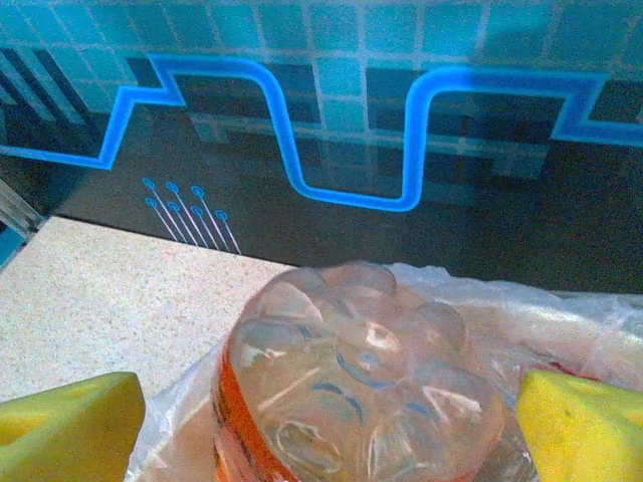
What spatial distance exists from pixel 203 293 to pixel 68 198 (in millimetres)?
276

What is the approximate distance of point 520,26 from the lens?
0.225 metres

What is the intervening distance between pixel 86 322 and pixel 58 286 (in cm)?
9.2

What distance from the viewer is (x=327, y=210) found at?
42.0 cm

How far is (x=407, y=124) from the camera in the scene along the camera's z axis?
0.993ft

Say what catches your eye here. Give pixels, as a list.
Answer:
- orange-labelled bottle (352,382)

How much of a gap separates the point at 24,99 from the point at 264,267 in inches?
13.21

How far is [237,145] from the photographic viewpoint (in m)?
0.384

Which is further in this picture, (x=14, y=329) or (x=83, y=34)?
(x=14, y=329)

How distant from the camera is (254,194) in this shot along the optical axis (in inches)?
17.25

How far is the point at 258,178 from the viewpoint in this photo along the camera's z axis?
0.413 metres

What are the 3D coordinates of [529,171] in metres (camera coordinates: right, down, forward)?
(0.160, -0.057, 0.301)

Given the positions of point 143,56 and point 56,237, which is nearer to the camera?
point 143,56

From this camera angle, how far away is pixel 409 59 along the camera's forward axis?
26.2 cm

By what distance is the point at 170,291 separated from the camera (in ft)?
1.774

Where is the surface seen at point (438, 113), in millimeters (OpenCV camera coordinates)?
(85, -96, 287)

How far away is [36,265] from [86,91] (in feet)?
1.154

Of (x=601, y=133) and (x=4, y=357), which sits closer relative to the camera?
(x=601, y=133)
